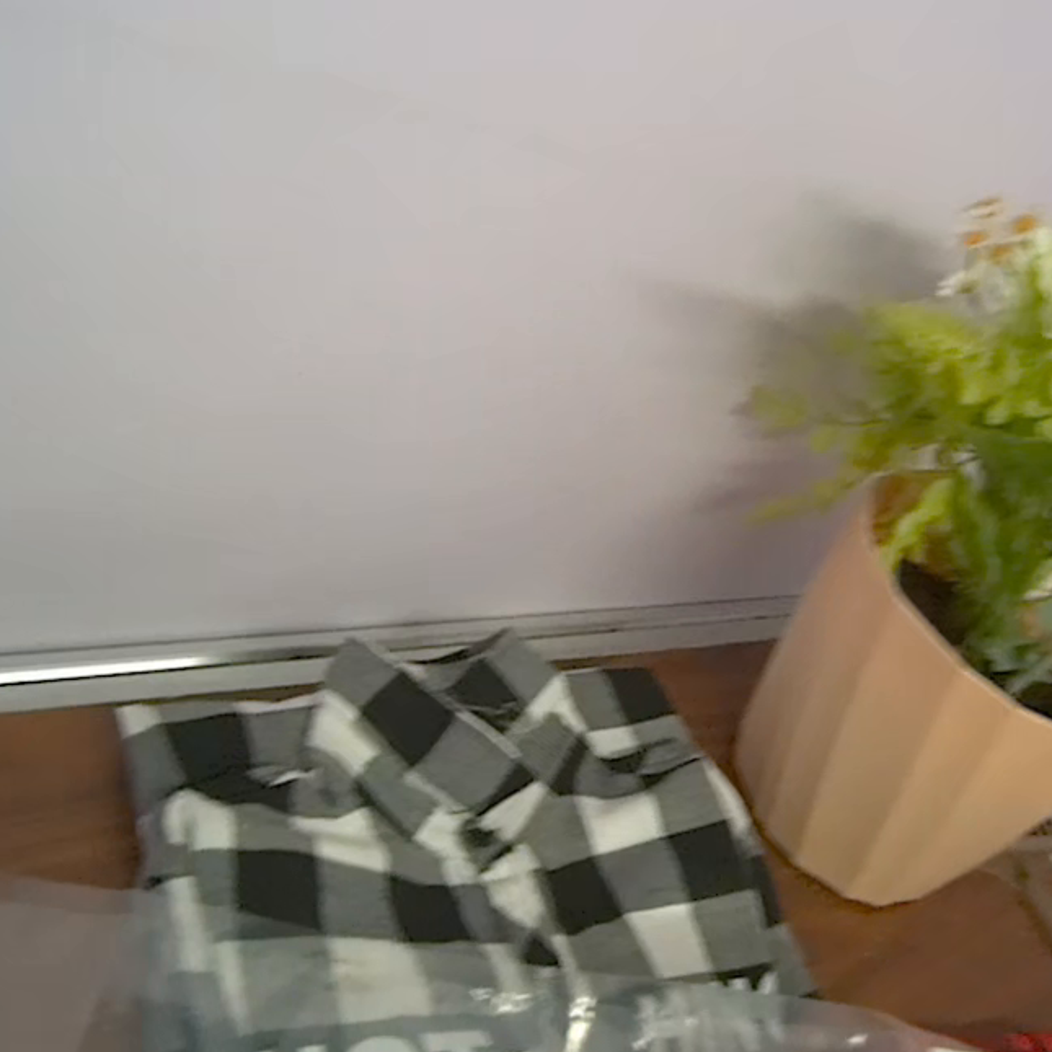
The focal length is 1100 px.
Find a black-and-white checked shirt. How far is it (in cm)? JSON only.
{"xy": [439, 830], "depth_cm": 53.6}
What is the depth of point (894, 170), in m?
0.564
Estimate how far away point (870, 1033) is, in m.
0.544
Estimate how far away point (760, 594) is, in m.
0.811
